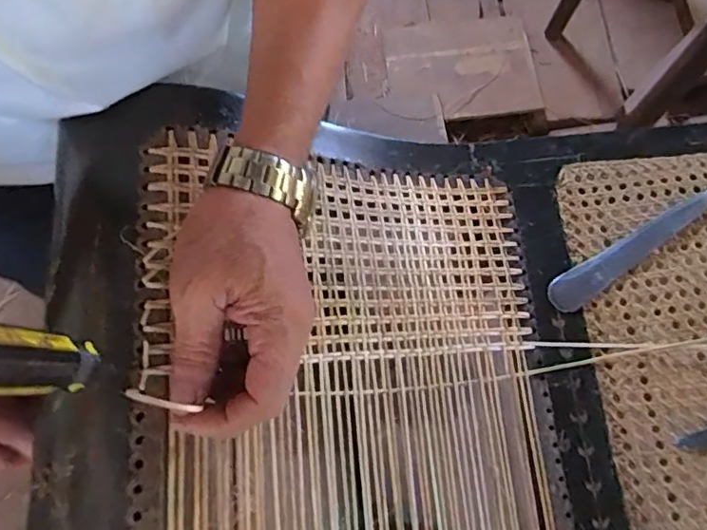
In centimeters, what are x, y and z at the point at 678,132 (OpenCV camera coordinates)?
(30.3, -12.4, 49.3)

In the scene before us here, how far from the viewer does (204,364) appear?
11.22 inches

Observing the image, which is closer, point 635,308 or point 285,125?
point 285,125

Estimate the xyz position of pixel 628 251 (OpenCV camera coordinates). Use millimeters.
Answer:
(237, -13, 461)

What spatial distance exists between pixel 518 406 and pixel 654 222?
0.667 ft

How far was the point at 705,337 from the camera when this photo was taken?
43.9 cm

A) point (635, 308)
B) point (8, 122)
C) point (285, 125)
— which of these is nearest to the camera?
point (285, 125)

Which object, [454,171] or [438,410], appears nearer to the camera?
[438,410]

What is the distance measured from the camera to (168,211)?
340 mm

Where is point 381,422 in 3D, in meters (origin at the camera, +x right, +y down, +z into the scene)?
(0.020, 0.109, 0.381)

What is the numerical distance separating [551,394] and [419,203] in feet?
0.62

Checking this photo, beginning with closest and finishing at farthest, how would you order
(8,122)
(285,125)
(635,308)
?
(285,125), (8,122), (635,308)

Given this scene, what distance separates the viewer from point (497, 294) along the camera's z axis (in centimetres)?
45.0

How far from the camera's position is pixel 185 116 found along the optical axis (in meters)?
0.36

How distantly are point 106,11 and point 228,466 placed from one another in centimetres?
26.1

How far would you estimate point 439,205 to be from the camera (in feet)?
1.52

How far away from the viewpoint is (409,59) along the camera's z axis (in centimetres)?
138.6

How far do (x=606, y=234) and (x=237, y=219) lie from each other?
1.101 feet

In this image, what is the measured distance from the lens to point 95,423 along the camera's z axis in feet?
1.02

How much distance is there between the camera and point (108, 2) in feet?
0.91

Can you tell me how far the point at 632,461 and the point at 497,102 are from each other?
3.702ft

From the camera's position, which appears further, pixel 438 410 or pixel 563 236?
pixel 563 236

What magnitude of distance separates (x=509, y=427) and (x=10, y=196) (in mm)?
474
